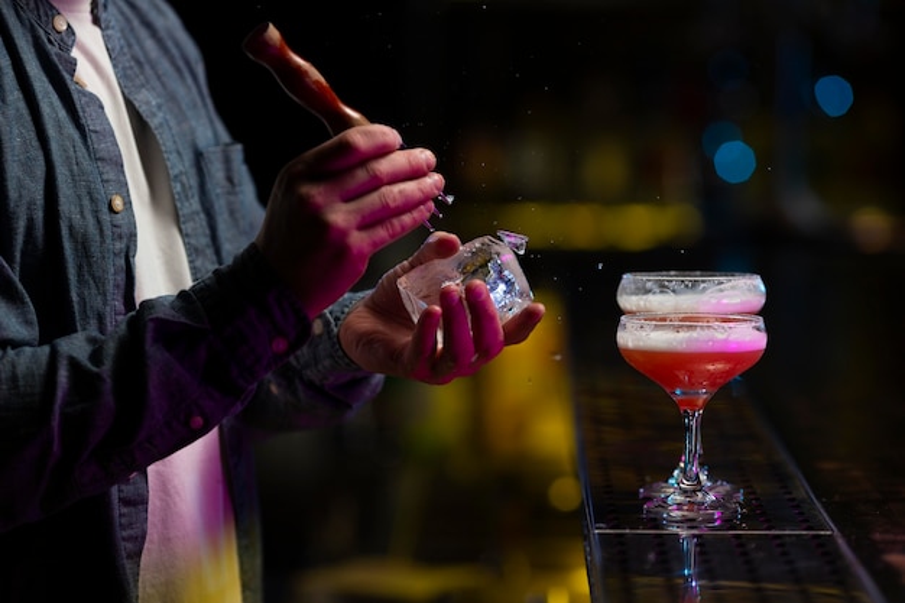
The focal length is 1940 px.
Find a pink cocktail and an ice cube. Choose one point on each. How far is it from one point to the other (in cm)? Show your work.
Pink cocktail: at (691, 388), depth ≈ 125.2 cm
Ice cube: at (467, 269), depth ≈ 120.6 cm
Difference across the image ≈ 16.3 cm
Depth difference = 125.2 − 120.6 = 4.6 cm
Total distance = √(difference across the image² + depth difference²) = √(16.3² + 4.6²) = 16.9 cm
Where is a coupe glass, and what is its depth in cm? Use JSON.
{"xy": [691, 300], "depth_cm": 128.9}
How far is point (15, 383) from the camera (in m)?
1.107
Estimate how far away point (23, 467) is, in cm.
110.7
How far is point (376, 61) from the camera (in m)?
1.300
